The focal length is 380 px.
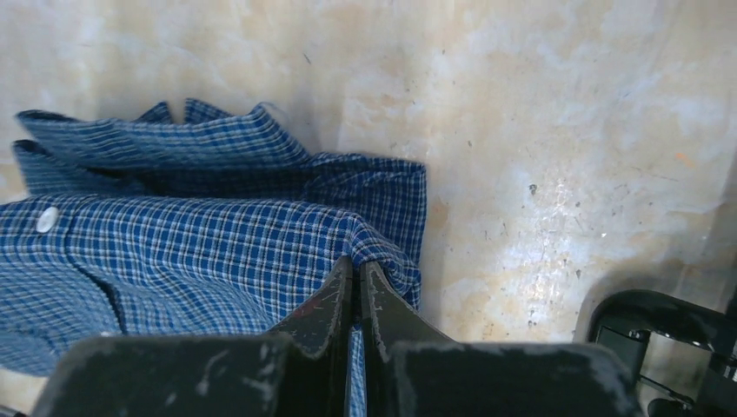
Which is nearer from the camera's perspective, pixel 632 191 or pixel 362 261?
pixel 362 261

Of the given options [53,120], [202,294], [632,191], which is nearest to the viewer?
[202,294]

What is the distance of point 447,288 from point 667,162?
0.139 meters

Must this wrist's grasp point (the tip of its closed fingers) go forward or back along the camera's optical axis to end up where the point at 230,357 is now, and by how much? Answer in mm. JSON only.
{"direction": "back", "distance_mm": 117}

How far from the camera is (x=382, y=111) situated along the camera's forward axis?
0.750ft

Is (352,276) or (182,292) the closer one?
(352,276)

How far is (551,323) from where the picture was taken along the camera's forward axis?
0.228m

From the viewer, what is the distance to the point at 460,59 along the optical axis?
0.696 feet

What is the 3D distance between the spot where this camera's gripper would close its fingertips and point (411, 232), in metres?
0.088

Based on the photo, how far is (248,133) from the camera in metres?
0.207

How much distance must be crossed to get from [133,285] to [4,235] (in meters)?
0.067

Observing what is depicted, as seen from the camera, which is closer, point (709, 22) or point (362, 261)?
point (362, 261)

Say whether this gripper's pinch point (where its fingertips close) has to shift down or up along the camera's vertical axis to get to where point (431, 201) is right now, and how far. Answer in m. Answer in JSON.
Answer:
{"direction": "up", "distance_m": 0.026}

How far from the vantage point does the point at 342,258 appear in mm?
138

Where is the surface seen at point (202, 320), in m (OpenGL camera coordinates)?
(-0.087, -0.057, -0.196)

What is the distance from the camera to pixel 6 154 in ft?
1.023

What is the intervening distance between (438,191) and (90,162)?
8.81 inches

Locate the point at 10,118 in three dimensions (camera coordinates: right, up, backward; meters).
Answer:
(-0.292, 0.075, -0.303)

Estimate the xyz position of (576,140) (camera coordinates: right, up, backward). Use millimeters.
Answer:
(114, 39, -205)

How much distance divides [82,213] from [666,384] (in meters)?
0.319

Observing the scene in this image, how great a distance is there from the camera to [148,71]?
0.264 metres

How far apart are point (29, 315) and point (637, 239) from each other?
1.138ft

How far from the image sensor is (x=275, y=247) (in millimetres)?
157

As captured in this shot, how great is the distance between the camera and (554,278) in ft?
0.729

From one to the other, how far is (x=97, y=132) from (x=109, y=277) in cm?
9.5

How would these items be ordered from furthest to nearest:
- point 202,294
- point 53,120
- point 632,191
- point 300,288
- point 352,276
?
1. point 53,120
2. point 632,191
3. point 202,294
4. point 300,288
5. point 352,276

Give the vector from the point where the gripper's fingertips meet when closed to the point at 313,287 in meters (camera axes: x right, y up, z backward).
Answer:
(-0.019, -0.011, -0.005)
